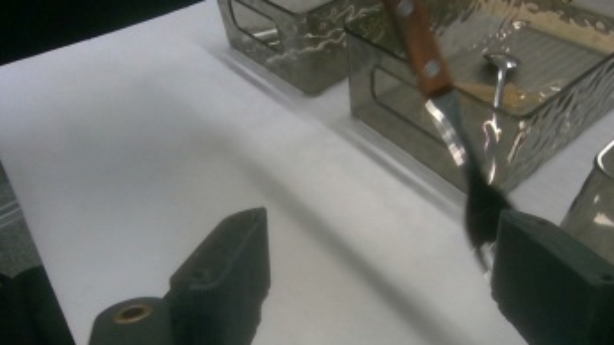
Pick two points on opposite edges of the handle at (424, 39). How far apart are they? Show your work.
Physical span: about 1.2 cm
Edges: (406, 47), (434, 35)
Apparent span = sqrt((434 - 406)^2 + (47 - 35)^2) = 30 px
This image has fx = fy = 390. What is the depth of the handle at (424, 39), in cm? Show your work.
Distance from the camera = focal length * physical span / apparent span = 390 * 1.2 / 30 = 15.6 cm
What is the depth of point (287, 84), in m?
0.374
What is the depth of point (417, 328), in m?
0.214
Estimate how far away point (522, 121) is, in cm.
20.7
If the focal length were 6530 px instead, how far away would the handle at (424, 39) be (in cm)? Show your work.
Distance from the camera = focal length * physical span / apparent span = 6530 * 1.2 / 30 = 261.2 cm
